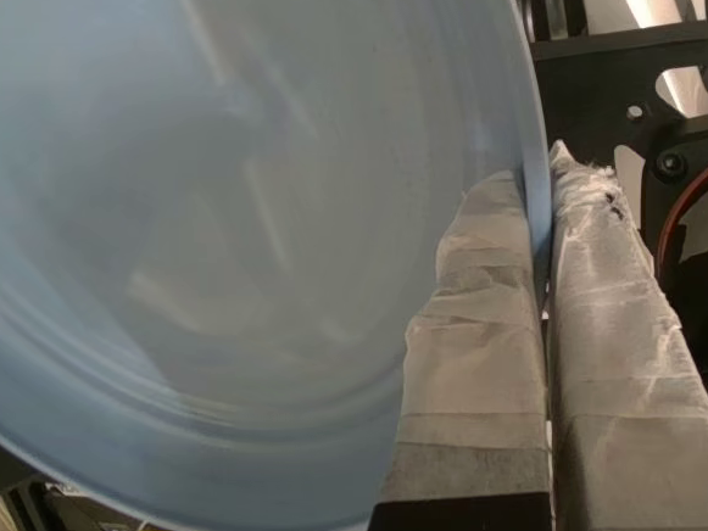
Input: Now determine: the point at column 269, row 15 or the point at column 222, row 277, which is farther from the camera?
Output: point at column 222, row 277
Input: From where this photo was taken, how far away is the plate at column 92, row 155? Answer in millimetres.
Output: 203
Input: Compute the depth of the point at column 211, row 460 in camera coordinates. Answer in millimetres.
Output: 207
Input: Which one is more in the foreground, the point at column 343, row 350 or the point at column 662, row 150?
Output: point at column 343, row 350
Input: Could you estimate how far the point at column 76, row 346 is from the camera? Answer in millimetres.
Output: 219
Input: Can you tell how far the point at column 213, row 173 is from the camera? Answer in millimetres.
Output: 194
